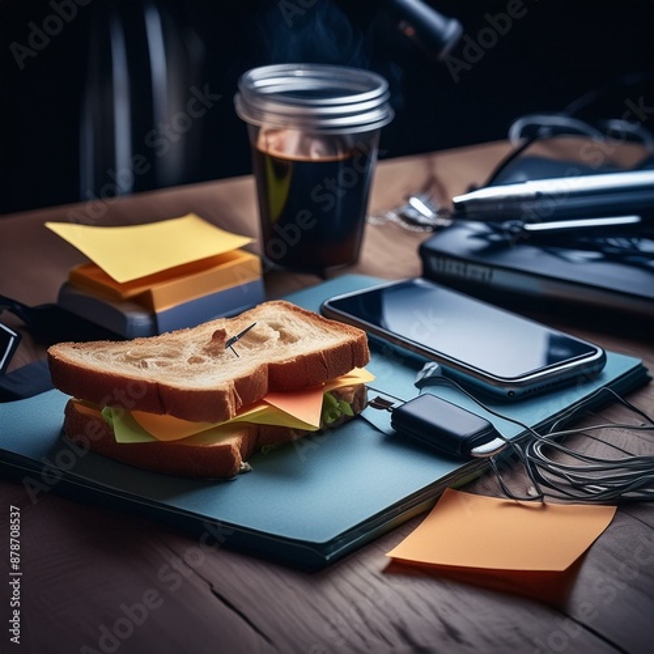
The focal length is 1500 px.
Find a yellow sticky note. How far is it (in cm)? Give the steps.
Location: (502, 534)
Edges: (387, 555), (607, 526)
Apparent size = sqrt((607 - 387)**2 + (555 - 526)**2) = 222 px
Real size ~ 7.9 cm
Depth = focal length * real size / apparent size = 1500 * 7.9 / 222 = 53.4 cm
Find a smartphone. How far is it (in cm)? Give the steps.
Location: (470, 336)
Edges: (323, 302), (595, 373)
Apparent size = sqrt((595 - 323)**2 + (373 - 302)**2) = 281 px
Real size ~ 12.2 cm
Depth = focal length * real size / apparent size = 1500 * 12.2 / 281 = 65.1 cm
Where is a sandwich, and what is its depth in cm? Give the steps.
Location: (213, 390)
Edges: (64, 411), (368, 361)
Apparent size = sqrt((368 - 64)**2 + (411 - 361)**2) = 308 px
Real size ~ 11.7 cm
Depth = focal length * real size / apparent size = 1500 * 11.7 / 308 = 57.0 cm
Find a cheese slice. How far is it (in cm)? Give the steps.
Location: (251, 413)
Edges: (115, 434), (372, 379)
Apparent size = sqrt((372 - 115)**2 + (434 - 379)**2) = 263 px
Real size ~ 9.8 cm
Depth = focal length * real size / apparent size = 1500 * 9.8 / 263 = 55.9 cm
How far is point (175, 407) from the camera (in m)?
0.547
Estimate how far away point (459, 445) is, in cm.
56.1
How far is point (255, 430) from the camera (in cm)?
56.2
